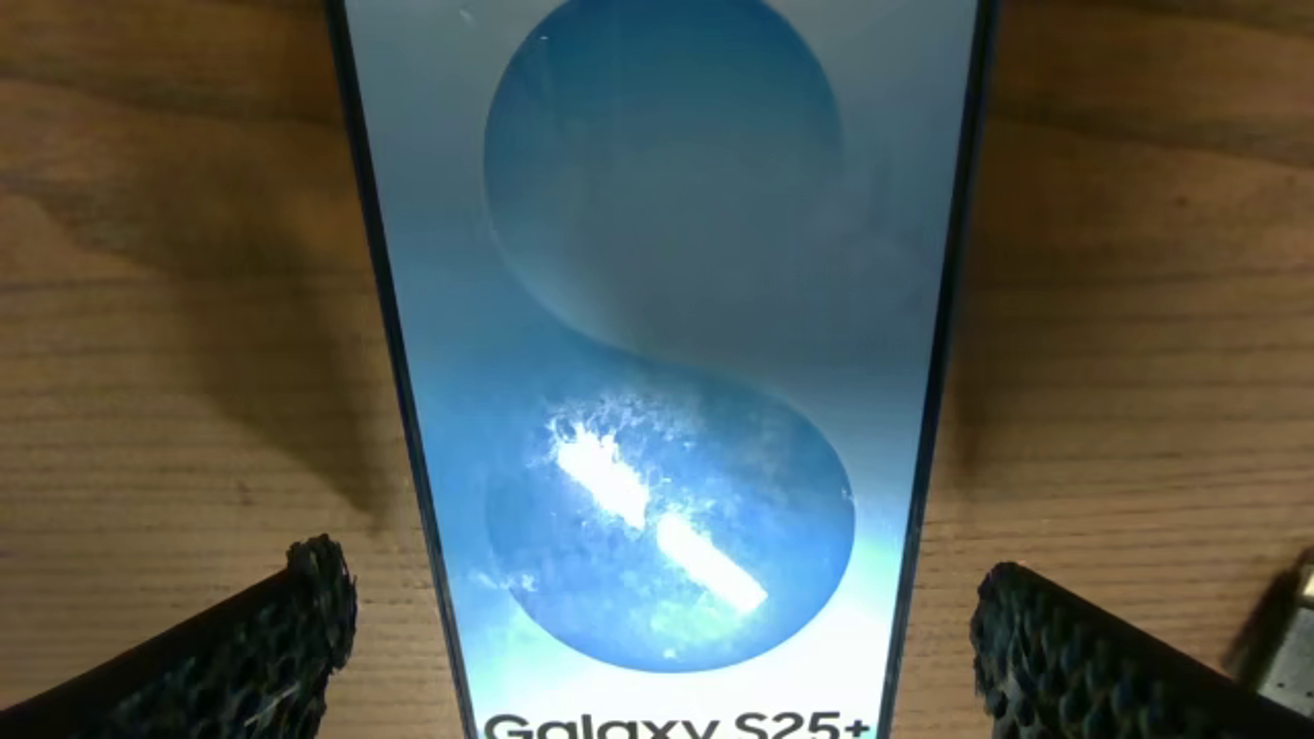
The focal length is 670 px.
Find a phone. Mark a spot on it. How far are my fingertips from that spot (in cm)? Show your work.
Where the fingertips would meet: pixel (655, 606), depth ≈ 9.5 cm
Phone: pixel (664, 173), depth ≈ 8.0 cm
Ahead = object depth - fingertip depth = 8.0 - 9.5 = -1.5 cm
Right of the fingertips ≈ 0.1 cm
Down from the fingertips ≈ -5.7 cm
Distance = √(ahead² + right² + down²) = √((-1.5)² + 0.1² + (-5.7)²) = 5.9 cm
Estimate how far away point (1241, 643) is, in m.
0.122
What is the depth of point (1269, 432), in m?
0.105
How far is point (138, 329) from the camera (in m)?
0.096
